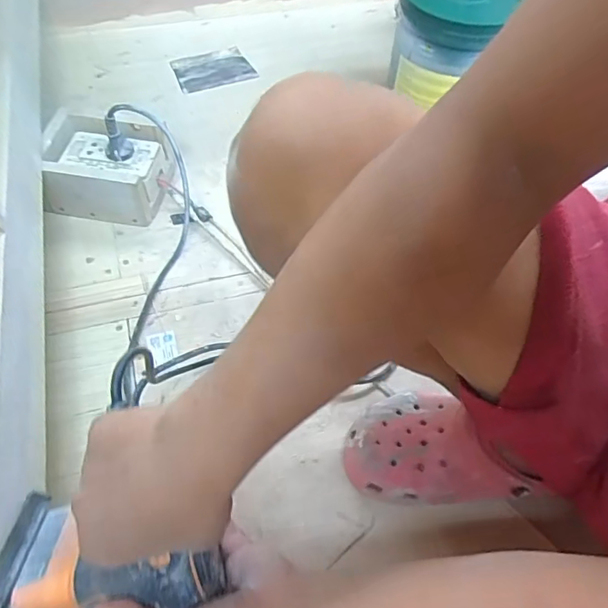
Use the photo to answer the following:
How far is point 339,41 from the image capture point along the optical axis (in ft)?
3.319

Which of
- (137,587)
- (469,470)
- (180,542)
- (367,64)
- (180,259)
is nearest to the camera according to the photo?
(180,542)

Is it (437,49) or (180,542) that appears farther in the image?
(437,49)

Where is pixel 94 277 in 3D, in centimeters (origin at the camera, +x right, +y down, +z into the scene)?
(-26.5, -3.4, 63.5)

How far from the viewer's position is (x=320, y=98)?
11.07 inches

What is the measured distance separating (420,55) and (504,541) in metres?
0.605

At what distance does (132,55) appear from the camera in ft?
3.018

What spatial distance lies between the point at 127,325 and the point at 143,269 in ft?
0.277

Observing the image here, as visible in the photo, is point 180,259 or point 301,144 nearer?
point 301,144

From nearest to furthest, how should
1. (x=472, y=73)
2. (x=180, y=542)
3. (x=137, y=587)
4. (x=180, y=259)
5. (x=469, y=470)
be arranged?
(x=472, y=73)
(x=180, y=542)
(x=137, y=587)
(x=469, y=470)
(x=180, y=259)

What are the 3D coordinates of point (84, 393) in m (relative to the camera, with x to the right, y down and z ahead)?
(-0.240, 0.098, 0.552)

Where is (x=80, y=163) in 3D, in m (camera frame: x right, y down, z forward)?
(-0.289, -0.181, 0.649)

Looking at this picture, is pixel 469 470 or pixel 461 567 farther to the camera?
pixel 469 470

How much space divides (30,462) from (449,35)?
2.202 feet

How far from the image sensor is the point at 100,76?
0.877m

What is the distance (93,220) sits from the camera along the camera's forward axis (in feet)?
2.241

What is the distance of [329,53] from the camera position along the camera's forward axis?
3.251 feet

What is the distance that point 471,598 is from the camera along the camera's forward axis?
0.270 m

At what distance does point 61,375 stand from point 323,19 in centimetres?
89.4

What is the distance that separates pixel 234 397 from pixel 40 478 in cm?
24.7

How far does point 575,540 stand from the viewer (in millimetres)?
464

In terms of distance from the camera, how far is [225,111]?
0.861 m

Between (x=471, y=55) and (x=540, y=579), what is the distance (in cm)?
62.4
